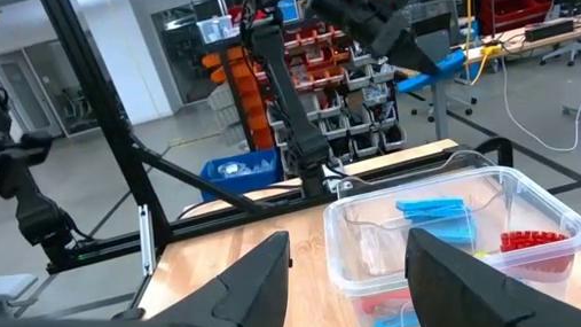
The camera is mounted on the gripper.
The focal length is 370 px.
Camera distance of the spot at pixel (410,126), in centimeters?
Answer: about 335.6 cm
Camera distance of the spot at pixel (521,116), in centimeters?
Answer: about 305.6 cm
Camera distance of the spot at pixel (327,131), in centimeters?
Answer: about 238.6 cm
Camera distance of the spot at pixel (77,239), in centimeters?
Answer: about 89.0 cm
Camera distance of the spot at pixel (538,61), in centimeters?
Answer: about 431.1 cm
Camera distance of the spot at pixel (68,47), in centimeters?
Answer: about 69.5 cm
